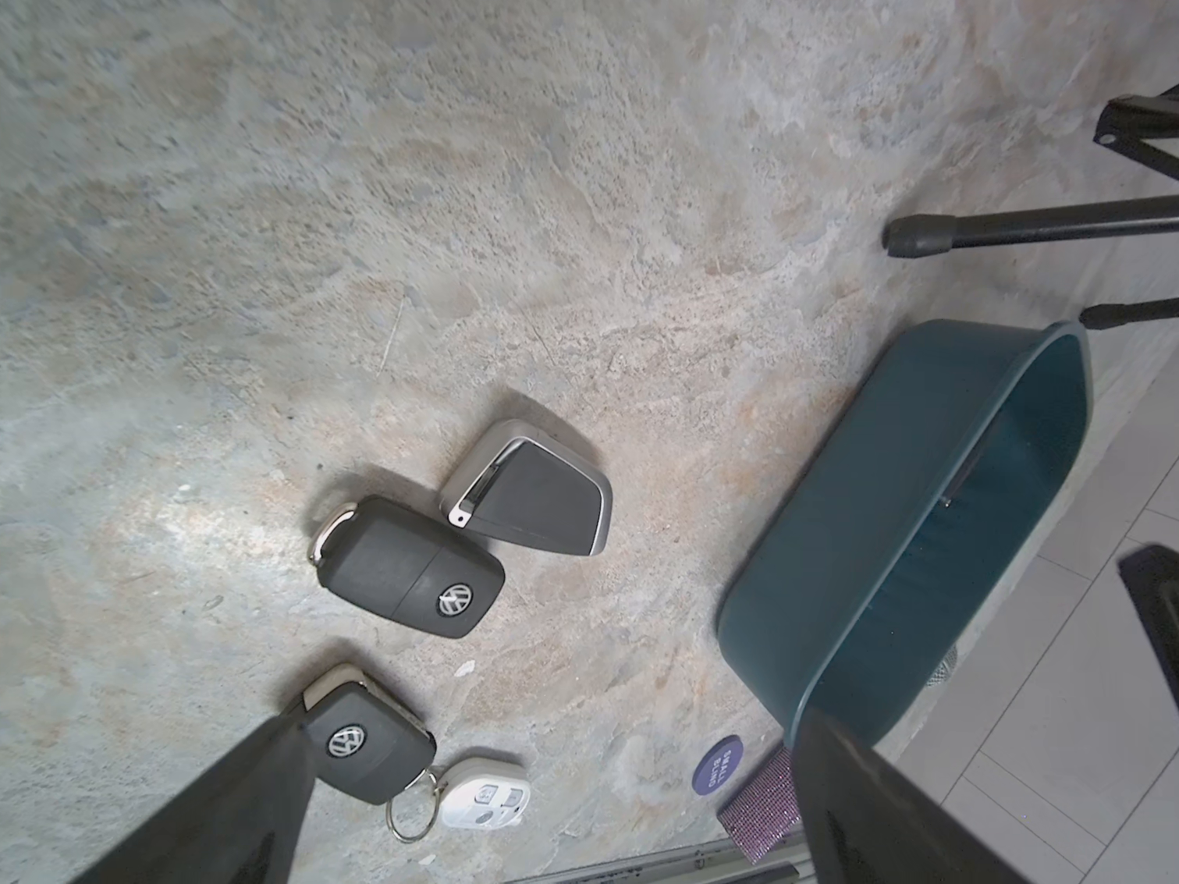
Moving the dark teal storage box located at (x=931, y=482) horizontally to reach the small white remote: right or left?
left
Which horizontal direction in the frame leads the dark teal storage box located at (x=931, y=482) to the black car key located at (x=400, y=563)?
left
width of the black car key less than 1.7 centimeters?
nope
